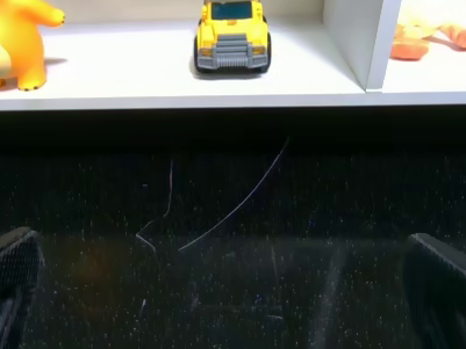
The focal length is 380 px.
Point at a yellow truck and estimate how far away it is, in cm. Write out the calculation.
Position in the image: (233, 24)
Edges: (199, 21), (266, 21)
Apparent span = 266 - 199 = 67 px
Actual span ~ 5.7 cm
Depth = focal length * actual span / apparent span = 380 * 5.7 / 67 = 32.3 cm
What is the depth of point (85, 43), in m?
0.425
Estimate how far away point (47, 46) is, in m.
0.420
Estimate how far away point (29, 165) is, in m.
0.392
